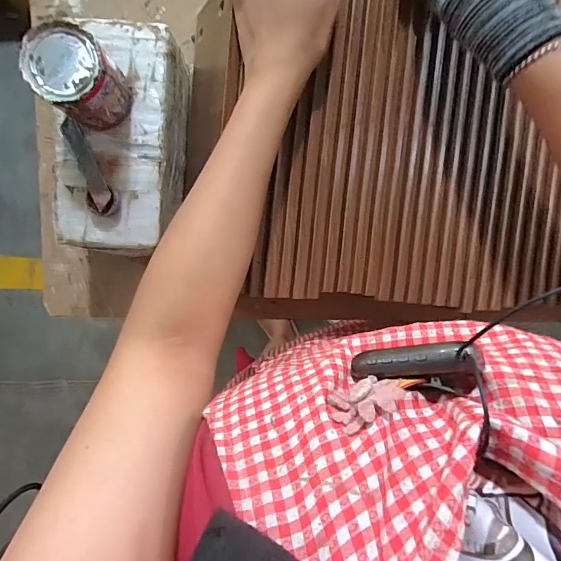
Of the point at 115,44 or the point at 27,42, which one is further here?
the point at 115,44

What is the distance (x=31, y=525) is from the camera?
7.12 inches

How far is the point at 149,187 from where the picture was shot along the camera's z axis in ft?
1.297

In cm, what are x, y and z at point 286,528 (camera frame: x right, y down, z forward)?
(0.2, 10.1, 16.1)

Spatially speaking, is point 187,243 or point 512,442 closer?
point 512,442

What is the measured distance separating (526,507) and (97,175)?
41.2 cm

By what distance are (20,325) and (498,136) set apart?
1629 millimetres

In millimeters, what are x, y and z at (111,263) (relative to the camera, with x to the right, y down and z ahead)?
(-225, -22, 525)

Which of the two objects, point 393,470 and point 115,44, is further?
point 115,44

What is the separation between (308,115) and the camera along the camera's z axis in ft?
1.259

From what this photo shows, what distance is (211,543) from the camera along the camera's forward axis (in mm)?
153

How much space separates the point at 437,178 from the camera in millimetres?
384

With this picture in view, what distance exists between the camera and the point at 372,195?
1.265 ft

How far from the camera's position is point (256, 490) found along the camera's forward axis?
176 millimetres

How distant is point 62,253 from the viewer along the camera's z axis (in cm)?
49.9

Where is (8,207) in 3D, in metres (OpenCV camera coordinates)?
(-1.040, -0.278, 1.513)

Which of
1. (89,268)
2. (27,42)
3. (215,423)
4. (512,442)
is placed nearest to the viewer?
(512,442)

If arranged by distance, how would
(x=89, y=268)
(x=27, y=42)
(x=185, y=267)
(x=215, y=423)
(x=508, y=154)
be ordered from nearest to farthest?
(x=215, y=423)
(x=185, y=267)
(x=27, y=42)
(x=508, y=154)
(x=89, y=268)

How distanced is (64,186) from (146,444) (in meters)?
0.299

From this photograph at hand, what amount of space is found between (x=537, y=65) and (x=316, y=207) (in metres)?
0.200

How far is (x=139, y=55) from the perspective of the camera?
391 millimetres

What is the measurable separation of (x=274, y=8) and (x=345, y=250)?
21.8cm

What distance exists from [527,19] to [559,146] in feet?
0.307
